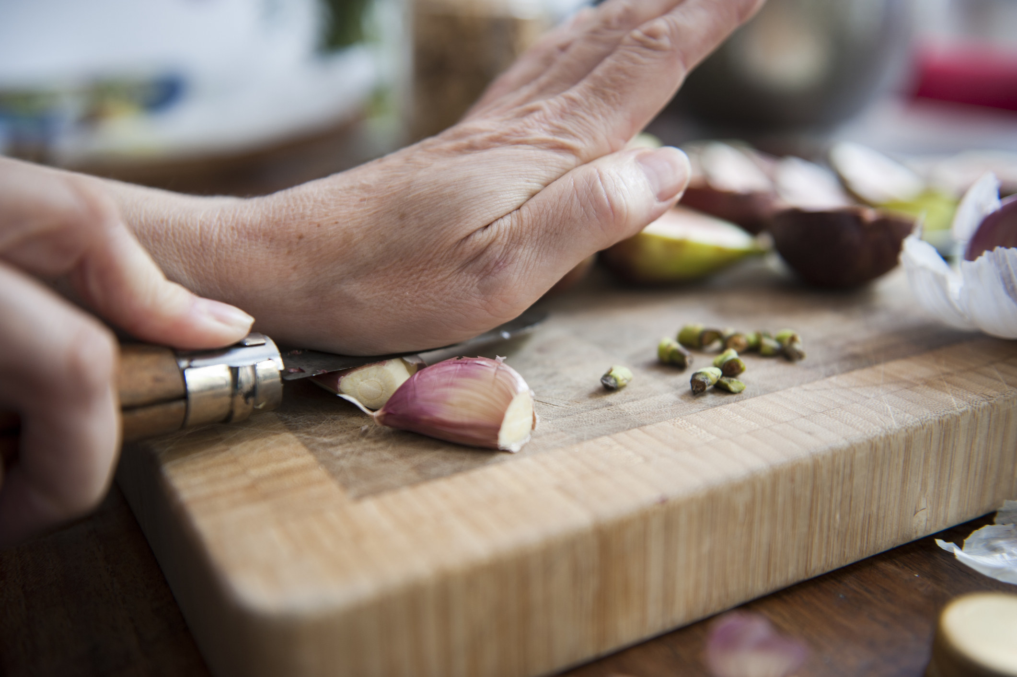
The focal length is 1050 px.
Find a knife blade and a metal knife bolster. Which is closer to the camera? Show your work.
Knife blade: at (338, 361), depth ≈ 23.2 cm
Metal knife bolster: at (231, 381), depth ≈ 20.0 cm
Comparison: 20.0 < 23.2
Closer to the camera: metal knife bolster
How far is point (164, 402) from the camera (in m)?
0.19
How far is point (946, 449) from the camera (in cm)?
21.8
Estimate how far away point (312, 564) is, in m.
0.17
